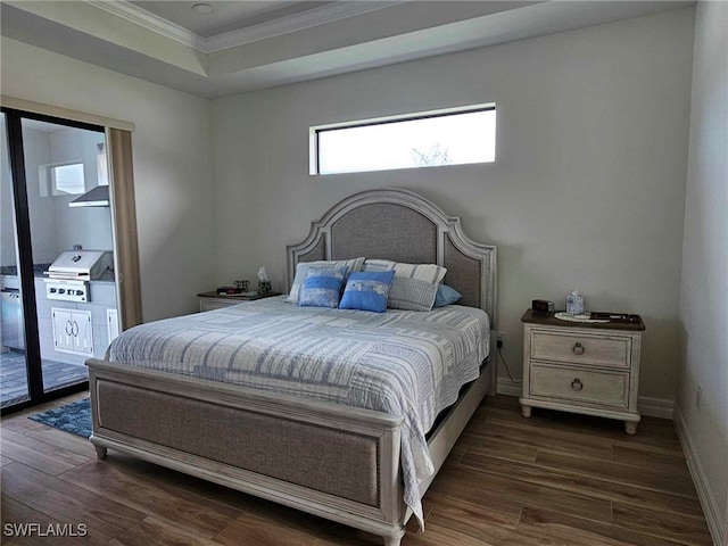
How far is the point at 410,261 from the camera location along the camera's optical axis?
12.3ft

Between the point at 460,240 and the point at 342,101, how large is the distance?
5.53ft

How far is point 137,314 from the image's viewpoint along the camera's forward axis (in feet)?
13.3

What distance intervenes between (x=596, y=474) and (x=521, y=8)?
280cm

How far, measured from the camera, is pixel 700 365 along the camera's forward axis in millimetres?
2389

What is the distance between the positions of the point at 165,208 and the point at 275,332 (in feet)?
8.39

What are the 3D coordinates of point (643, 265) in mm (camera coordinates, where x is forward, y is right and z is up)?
(3088, 1938, 51)

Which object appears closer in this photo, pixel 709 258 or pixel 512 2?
pixel 709 258

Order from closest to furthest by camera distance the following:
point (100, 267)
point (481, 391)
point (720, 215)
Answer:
1. point (720, 215)
2. point (481, 391)
3. point (100, 267)

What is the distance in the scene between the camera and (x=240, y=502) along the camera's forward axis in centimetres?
219

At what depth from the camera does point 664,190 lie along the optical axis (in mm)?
3004

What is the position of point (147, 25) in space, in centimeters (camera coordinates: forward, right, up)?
(345, -168, 192)

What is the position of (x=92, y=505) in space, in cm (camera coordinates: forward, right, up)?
(216, -132, -113)

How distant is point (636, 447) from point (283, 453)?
2116 millimetres

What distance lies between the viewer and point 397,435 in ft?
5.78

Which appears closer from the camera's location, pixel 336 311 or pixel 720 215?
pixel 720 215

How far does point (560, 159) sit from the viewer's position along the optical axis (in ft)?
10.8

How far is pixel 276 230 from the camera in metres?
4.50

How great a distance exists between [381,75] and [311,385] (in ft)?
9.56

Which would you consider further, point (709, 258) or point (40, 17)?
point (40, 17)

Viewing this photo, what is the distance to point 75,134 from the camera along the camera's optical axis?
12.0 ft

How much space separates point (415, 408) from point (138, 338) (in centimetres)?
164

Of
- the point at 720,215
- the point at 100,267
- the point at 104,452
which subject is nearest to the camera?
the point at 720,215
